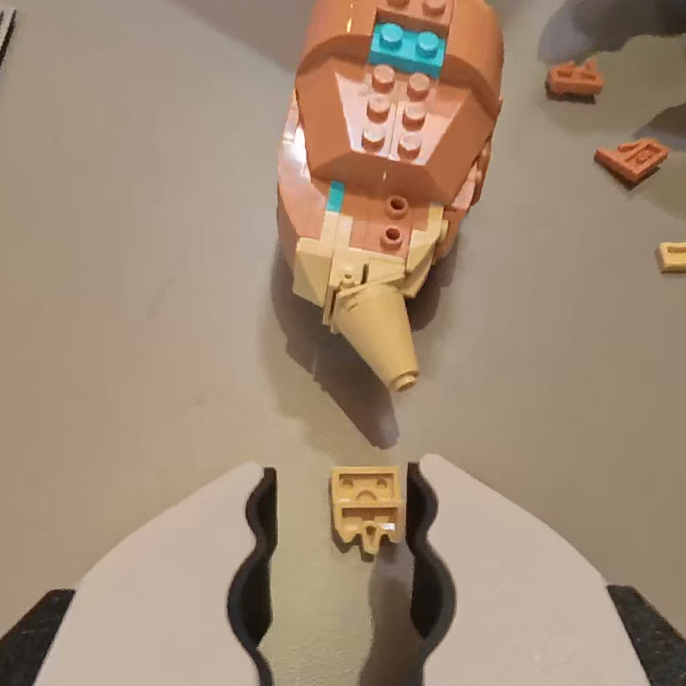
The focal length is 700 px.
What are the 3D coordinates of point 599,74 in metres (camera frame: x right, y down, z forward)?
(0.080, -0.077, 0.245)

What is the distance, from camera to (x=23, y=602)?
13.7 centimetres

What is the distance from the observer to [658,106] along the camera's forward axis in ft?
0.818

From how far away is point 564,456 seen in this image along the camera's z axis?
0.173 metres

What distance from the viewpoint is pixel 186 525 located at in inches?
4.03

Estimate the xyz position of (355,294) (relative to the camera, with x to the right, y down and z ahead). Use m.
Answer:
(0.003, -0.007, 0.157)

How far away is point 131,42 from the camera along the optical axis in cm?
23.2

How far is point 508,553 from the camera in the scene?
95mm

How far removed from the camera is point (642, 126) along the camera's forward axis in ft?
0.797

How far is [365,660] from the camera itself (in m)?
0.139

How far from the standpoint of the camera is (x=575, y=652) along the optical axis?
7.7 centimetres
